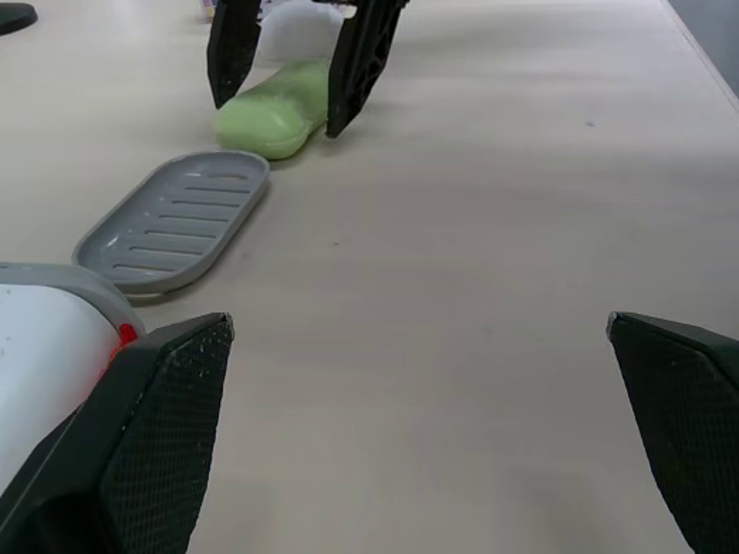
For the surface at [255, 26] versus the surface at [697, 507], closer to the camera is the surface at [697, 507].
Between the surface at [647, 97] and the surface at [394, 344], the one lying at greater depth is the surface at [647, 97].
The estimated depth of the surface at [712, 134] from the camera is 26 cm.
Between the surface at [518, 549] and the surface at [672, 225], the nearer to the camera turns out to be the surface at [518, 549].
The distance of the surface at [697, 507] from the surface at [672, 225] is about 15 cm.
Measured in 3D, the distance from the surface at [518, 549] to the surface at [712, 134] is 23 cm.
